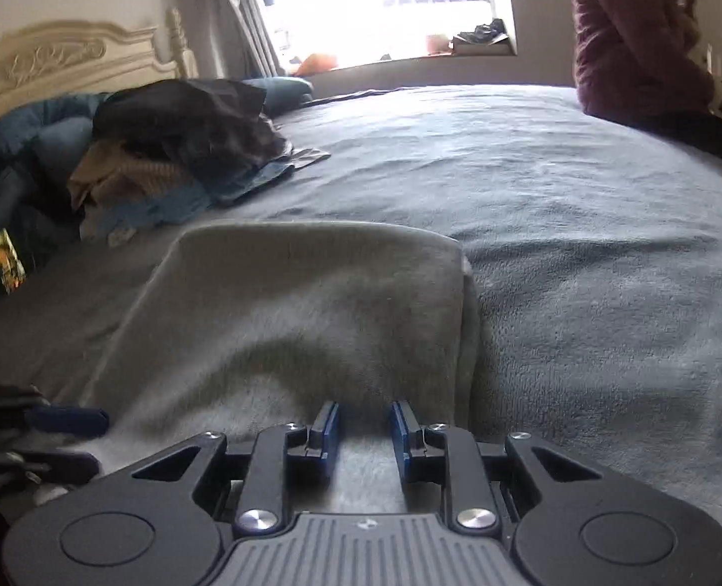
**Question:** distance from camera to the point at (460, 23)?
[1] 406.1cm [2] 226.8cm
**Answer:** 2

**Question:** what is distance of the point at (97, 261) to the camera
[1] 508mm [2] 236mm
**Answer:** 1

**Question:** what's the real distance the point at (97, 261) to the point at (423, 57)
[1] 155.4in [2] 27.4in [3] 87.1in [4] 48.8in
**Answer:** 3

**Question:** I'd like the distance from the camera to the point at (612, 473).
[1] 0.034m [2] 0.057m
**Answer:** 2

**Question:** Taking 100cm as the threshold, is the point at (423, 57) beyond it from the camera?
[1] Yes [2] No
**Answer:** 1

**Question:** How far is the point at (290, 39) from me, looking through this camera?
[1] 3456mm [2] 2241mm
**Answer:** 2

